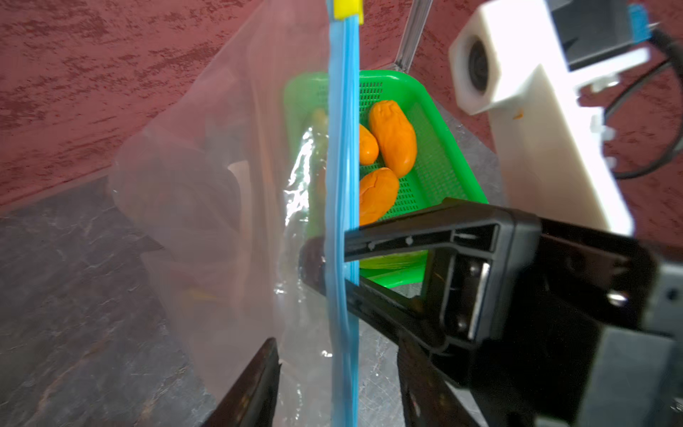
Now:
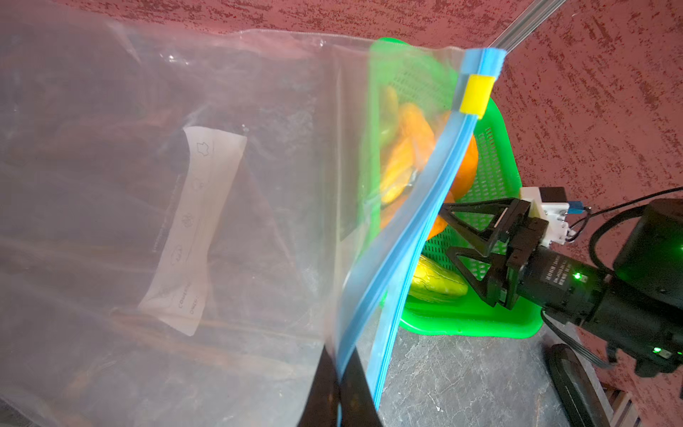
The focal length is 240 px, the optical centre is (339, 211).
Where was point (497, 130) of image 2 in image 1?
[420, 98]
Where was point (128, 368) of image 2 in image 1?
[176, 390]
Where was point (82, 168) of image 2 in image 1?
[117, 270]
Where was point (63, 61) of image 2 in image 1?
[90, 206]
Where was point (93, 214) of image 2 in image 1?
[130, 296]
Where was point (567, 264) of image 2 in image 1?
moved
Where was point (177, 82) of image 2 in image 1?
[161, 185]
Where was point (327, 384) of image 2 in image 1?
on the gripper
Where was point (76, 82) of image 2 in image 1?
[100, 216]
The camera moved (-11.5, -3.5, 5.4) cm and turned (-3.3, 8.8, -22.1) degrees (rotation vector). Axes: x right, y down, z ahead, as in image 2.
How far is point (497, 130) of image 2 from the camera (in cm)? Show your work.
Same point in image 1: (420, 98)
Lens distortion: small, but non-square pixels can throw off triangulation
Estimated depth ≈ 40.7 cm
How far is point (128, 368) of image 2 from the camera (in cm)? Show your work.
Same point in image 1: (176, 390)
Lens distortion: small, but non-square pixels can throw off triangulation
Estimated depth ≈ 20.2 cm
